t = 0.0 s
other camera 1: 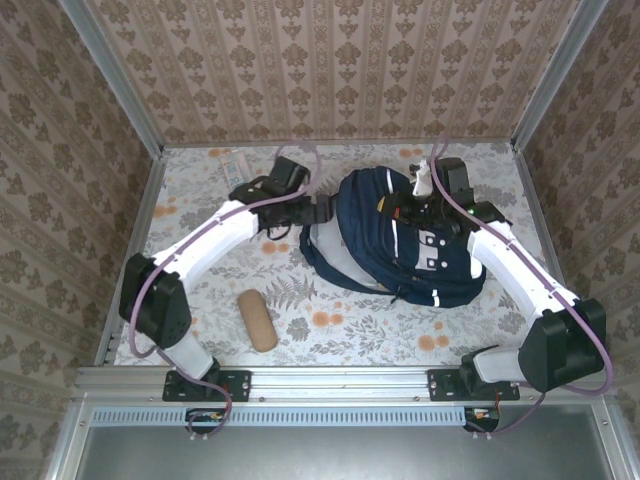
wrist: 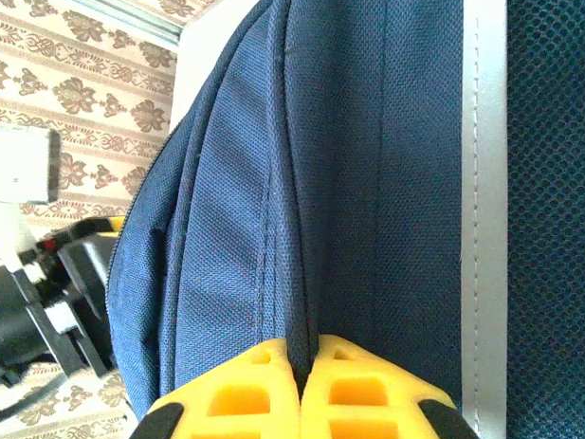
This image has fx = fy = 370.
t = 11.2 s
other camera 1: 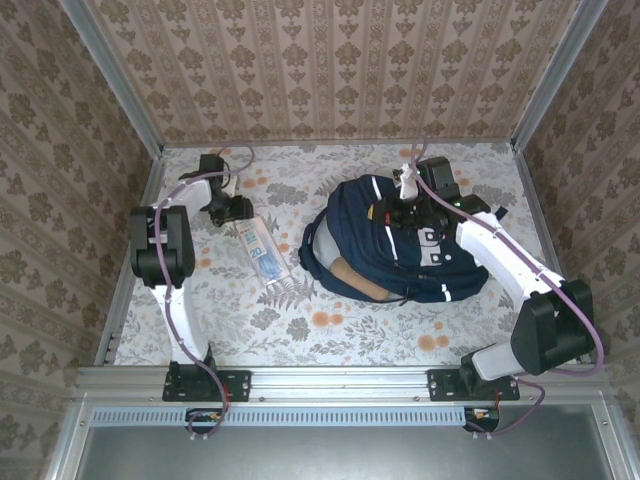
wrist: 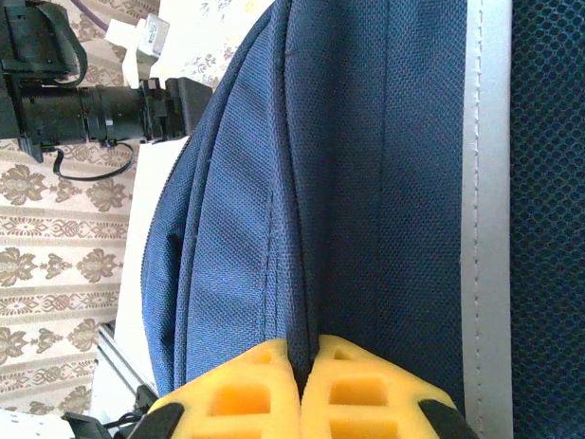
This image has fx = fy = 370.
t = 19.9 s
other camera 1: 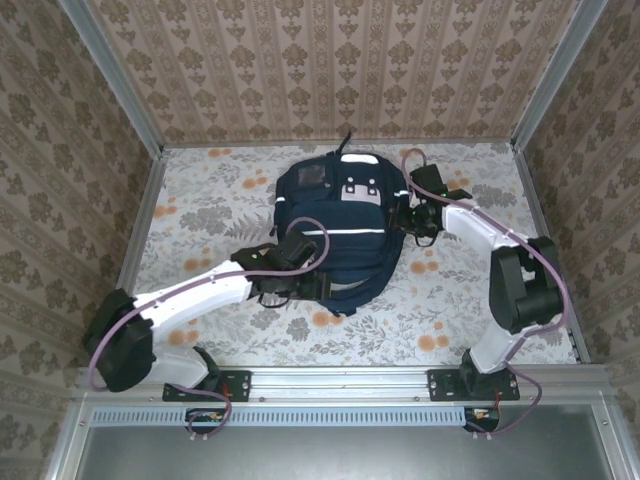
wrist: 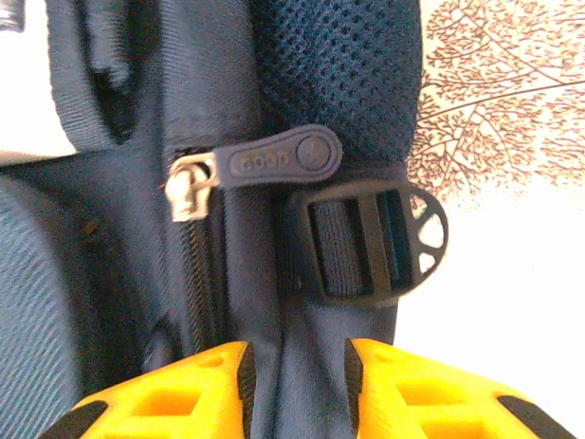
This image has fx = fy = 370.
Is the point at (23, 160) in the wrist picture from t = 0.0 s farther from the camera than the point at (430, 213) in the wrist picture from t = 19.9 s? yep
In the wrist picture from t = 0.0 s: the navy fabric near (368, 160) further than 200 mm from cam nope
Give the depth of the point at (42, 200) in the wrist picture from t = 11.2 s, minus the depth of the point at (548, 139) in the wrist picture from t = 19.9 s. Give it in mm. 509
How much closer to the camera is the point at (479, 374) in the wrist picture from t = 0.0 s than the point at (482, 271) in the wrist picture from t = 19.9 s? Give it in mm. 53
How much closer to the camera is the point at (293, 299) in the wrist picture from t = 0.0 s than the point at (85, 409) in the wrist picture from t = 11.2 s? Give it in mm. 670
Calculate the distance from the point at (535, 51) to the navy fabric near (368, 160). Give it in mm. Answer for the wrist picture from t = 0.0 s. 48
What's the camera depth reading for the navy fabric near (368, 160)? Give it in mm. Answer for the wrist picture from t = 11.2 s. 97
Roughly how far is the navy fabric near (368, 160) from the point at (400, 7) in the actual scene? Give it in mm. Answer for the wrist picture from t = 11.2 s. 42
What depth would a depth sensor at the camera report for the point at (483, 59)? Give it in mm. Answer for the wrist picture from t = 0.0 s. 92
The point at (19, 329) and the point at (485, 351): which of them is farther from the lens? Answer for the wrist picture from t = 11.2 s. point at (19, 329)
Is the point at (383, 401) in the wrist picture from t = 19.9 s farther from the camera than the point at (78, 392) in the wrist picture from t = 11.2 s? nope
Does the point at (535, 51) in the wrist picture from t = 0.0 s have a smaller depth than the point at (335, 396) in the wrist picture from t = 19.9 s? yep
